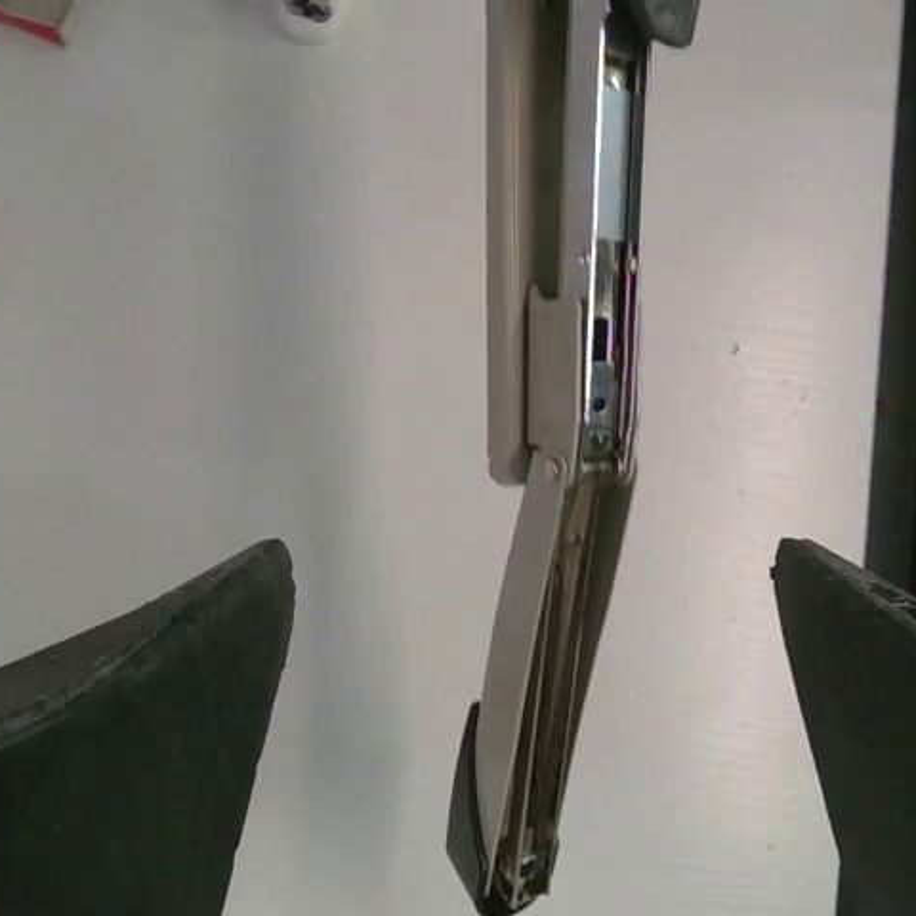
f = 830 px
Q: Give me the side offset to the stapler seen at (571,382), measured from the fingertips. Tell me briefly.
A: 9 mm right, roughly.
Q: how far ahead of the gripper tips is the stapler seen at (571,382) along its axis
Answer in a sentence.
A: I'd say 56 mm.
